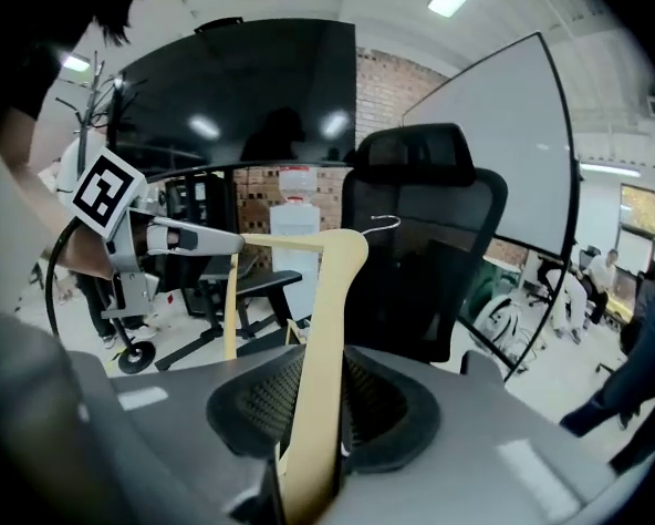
What is the direct line distance between pixel 475,273 and pixel 307,222 in cm? -> about 80.8 centimetres
From pixel 411,237, how far is pixel 267,160 in cm? -> about 52.6 centimetres
Can you tell me which is farther away, pixel 475,273 or pixel 307,222? -> pixel 307,222
Say the depth of pixel 267,160. (Unit: cm) -> about 50.8 centimetres
Depth to pixel 374,185, please. (Unit: cm) -> about 48.8 centimetres
